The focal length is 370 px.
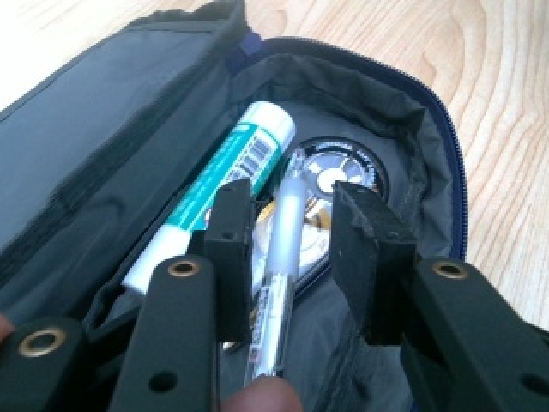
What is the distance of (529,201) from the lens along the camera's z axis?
0.190 metres

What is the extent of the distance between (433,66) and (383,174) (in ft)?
0.379

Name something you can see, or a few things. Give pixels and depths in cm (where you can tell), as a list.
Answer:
- open pouch (64, 187): 11.5 cm
- tube (227, 184)
- pen (278, 258): 12.9 cm

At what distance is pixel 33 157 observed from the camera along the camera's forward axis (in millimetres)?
133

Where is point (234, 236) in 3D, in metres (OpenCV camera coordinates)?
(-0.009, 0.006, 0.077)

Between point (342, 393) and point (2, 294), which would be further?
point (342, 393)

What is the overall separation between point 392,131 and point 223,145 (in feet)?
0.273

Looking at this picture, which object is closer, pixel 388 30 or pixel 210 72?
pixel 210 72

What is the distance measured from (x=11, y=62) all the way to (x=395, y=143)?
0.221 metres

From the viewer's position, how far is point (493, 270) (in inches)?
6.70

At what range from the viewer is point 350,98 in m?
0.184

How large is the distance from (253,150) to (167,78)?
4.3 cm

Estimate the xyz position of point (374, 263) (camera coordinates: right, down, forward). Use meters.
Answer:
(0.020, 0.012, 0.077)

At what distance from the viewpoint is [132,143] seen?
0.432 feet

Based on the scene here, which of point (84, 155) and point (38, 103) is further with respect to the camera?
point (38, 103)

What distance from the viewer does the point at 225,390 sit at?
113 millimetres

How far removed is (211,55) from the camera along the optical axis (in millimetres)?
149

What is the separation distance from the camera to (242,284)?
78mm
